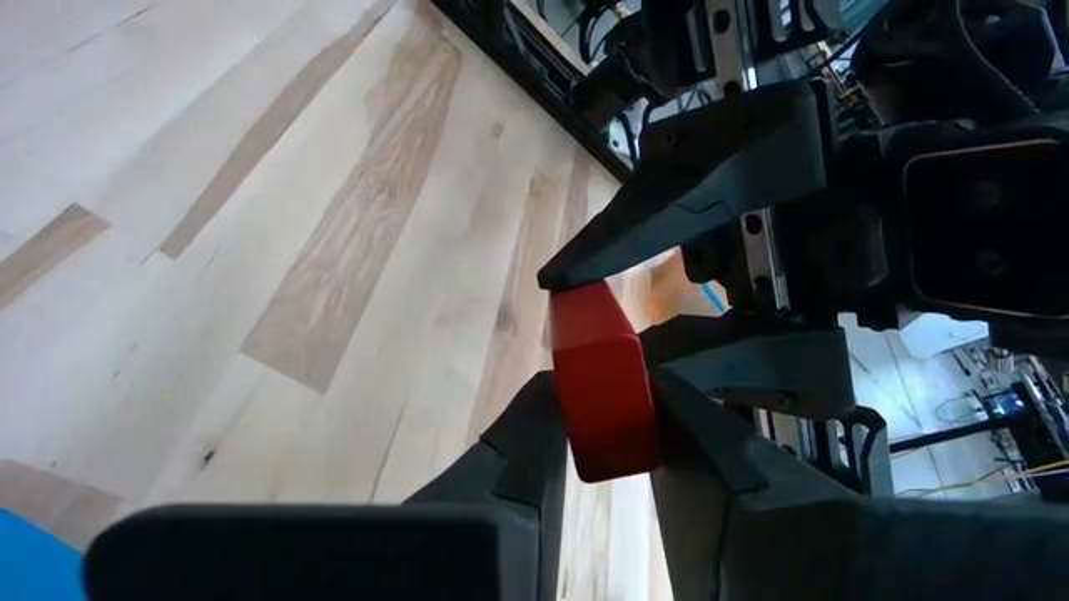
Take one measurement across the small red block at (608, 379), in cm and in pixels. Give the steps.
Actual size ≈ 1.4 cm
Opposite edges: (559, 390), (645, 372)
Size in the image = √((645 - 559)² + (390 - 372)²) = 88 px
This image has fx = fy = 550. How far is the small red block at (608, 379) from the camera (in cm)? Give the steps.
Distance = focal length × actual size / size in the image = 550 × 1.4 / 88 = 8.8 cm
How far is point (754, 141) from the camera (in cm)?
13.9
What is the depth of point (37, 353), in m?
0.201
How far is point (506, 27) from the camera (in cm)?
53.4
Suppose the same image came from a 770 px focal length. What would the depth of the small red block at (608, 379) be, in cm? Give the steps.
Distance = focal length × actual size / size in the image = 770 × 1.4 / 88 = 12.2 cm
